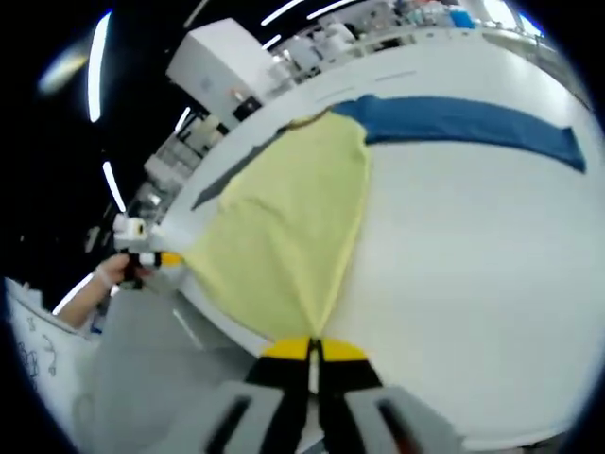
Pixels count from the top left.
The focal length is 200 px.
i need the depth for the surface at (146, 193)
401.8 centimeters.
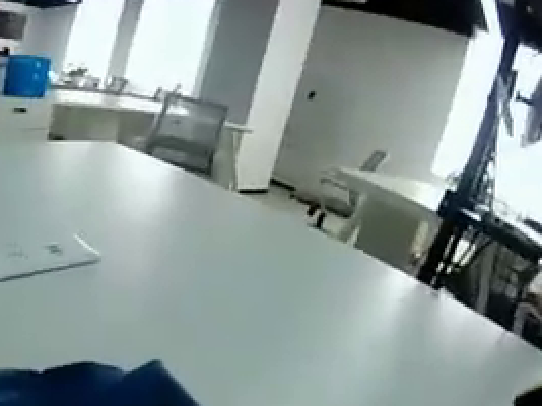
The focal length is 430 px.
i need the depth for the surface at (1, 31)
410.4 centimeters.
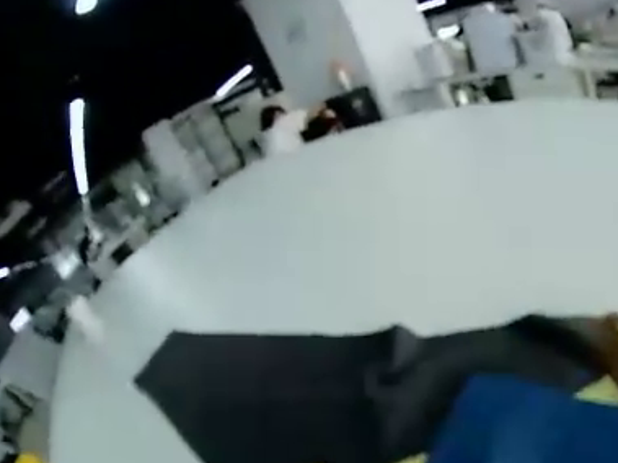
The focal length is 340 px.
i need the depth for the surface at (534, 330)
15.9 centimeters.
